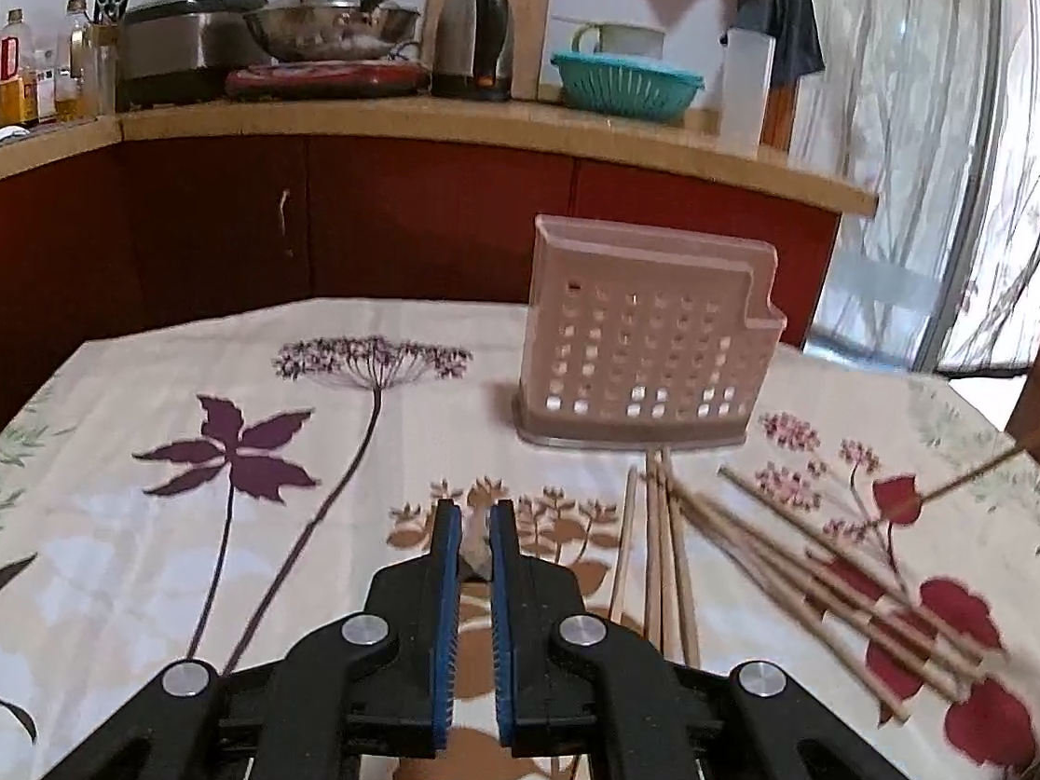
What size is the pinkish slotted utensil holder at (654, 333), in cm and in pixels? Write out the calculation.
Real size ≈ 15.4 cm
Edges: (640, 447), (665, 229)
Apparent size = sqrt((665 - 640)^2 + (447 - 229)^2) = 219 px
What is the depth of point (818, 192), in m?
0.601
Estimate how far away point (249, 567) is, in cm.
27.7
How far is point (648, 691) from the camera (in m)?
0.061
